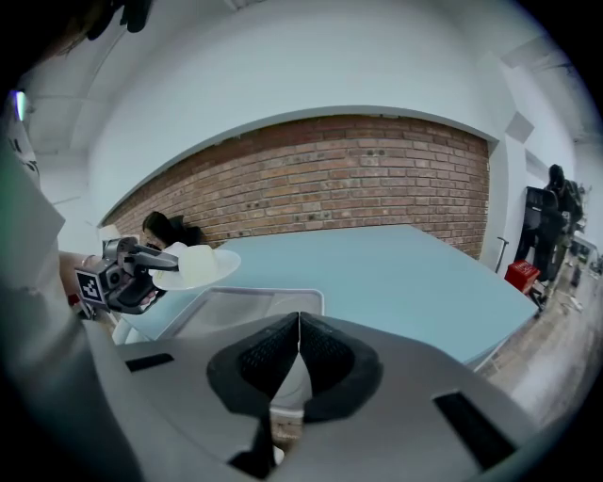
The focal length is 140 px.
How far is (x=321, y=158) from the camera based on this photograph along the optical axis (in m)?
0.761

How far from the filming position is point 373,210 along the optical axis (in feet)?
2.658

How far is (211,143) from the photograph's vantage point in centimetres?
72.5

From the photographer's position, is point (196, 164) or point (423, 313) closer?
point (423, 313)

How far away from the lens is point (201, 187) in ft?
2.970

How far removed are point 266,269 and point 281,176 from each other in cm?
60.2

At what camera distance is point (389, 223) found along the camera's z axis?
32.16 inches

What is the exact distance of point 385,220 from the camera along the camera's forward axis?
816 mm

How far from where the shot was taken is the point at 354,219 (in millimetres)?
845

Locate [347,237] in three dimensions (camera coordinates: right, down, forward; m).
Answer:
(0.230, -0.017, 0.691)

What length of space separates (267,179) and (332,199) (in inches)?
16.67

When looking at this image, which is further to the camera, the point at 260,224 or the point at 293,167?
the point at 260,224

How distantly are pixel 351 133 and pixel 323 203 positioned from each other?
1.513ft

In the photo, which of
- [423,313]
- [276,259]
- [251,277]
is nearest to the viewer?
[423,313]

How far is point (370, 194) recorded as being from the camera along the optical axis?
0.784 meters

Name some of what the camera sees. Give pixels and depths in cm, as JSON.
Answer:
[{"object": "tray", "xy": [245, 307], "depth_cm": 28.7}]

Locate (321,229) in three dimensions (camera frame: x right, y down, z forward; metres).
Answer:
(0.130, -0.075, 0.892)

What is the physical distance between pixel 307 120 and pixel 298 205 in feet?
1.723
